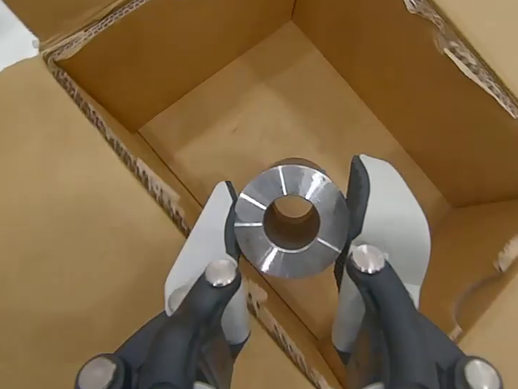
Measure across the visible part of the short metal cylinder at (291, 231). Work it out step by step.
Actual size ≈ 3.8 cm
Opposite edges: (291, 162), (291, 278)
Apparent size = 278 - 162 = 116 px
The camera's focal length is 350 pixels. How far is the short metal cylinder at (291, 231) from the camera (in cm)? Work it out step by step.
Distance = focal length × actual size / apparent size = 350 × 3.8 / 116 = 11.5 cm
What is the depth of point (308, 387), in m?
0.19
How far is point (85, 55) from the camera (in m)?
0.21
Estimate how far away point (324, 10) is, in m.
0.35
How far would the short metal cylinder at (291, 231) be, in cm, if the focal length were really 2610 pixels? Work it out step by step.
Distance = focal length × actual size / apparent size = 2610 × 3.8 / 116 = 85.5 cm
